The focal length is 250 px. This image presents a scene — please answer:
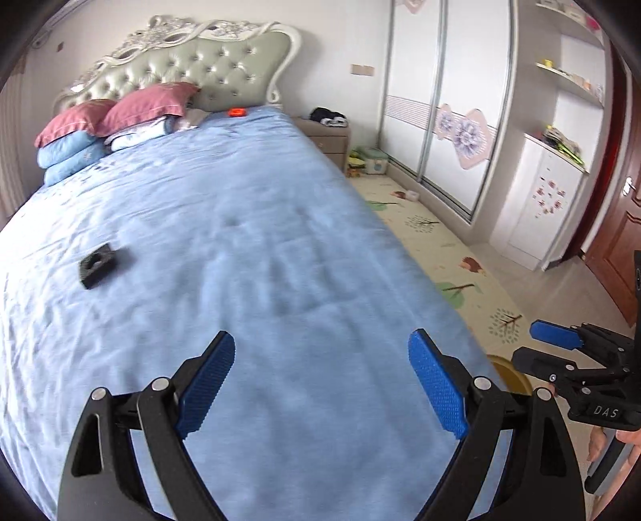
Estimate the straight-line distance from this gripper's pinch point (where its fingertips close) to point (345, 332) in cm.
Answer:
9.4

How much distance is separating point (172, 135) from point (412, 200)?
1544 mm

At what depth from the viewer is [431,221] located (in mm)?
1396

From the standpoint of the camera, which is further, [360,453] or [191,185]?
[191,185]

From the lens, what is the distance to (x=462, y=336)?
0.22m

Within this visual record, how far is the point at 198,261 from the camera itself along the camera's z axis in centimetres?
27.7

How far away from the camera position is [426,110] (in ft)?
4.26

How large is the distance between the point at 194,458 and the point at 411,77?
2.06 metres

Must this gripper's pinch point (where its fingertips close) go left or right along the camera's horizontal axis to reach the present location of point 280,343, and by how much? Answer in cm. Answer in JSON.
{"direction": "left", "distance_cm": 3.5}

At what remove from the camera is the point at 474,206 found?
3.826 feet

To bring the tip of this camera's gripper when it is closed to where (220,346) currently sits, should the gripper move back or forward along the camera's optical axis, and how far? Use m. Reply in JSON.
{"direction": "back", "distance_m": 0.033}

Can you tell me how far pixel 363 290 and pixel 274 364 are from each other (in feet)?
0.41

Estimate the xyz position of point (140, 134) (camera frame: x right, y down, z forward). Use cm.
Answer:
(-101.9, -75.0, 95.4)

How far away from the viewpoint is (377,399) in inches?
6.68

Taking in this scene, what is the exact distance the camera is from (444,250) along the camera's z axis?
118.4cm

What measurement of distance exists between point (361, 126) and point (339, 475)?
221.6cm

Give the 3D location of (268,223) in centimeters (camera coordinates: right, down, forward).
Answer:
(-7.6, -6.4, 34.7)

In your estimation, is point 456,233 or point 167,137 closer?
point 167,137

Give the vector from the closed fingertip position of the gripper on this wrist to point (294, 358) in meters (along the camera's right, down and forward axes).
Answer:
(-0.022, 0.040, 0.064)

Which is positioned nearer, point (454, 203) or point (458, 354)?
point (458, 354)

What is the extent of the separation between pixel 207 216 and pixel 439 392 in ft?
1.26

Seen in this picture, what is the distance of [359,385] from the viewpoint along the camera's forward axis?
0.18m

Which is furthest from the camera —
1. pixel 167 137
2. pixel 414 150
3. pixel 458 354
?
pixel 414 150

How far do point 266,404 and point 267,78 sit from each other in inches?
72.84

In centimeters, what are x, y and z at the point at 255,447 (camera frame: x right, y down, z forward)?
(-4.6, 12.4, 13.4)

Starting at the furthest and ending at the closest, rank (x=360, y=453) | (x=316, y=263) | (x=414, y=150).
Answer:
(x=414, y=150) → (x=316, y=263) → (x=360, y=453)

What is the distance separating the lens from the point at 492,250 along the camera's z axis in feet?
4.08
